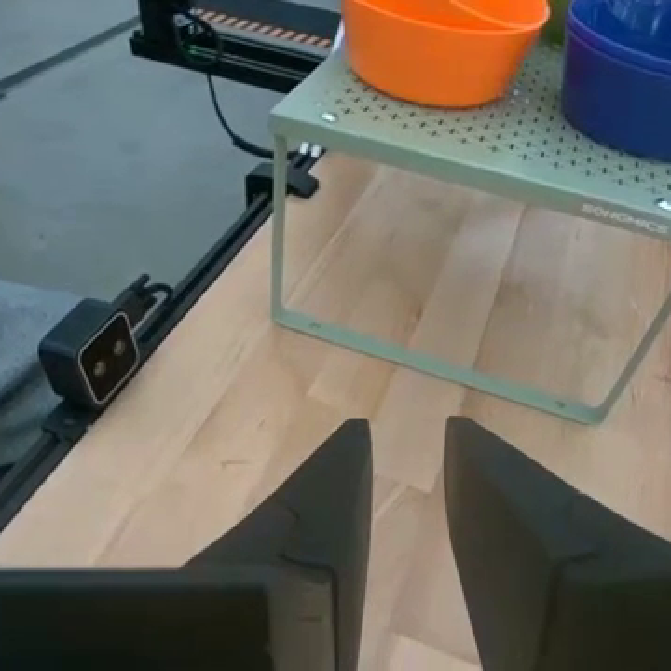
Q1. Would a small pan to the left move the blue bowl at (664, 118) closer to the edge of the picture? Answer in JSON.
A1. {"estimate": "yes"}

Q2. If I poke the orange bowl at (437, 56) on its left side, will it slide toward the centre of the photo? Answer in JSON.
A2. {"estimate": "no"}

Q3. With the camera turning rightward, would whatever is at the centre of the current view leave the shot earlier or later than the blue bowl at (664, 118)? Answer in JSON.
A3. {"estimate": "earlier"}

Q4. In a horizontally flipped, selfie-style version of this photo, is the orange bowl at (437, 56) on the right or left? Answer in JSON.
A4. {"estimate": "left"}

